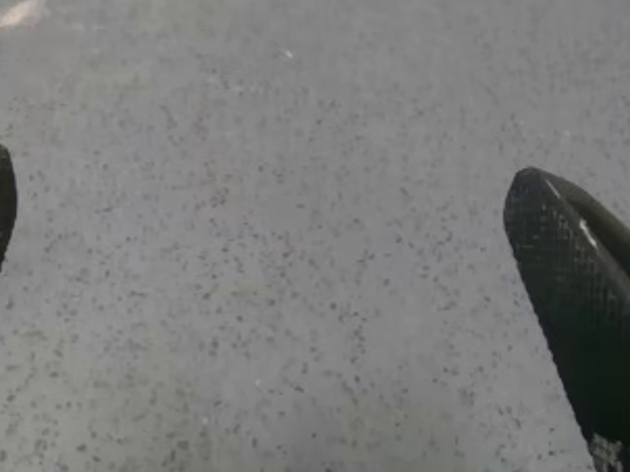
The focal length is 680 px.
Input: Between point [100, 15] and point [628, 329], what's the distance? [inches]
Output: Roughly 18.0 in.
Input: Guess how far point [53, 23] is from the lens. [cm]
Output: Maybe 45.5 cm.
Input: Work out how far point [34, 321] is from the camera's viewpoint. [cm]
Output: Approximately 28.8 cm.
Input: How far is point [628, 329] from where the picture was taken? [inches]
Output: Estimated at 3.7 in.
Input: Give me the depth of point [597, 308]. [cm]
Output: I'd say 10.2 cm.
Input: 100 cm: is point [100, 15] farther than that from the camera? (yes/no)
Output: no
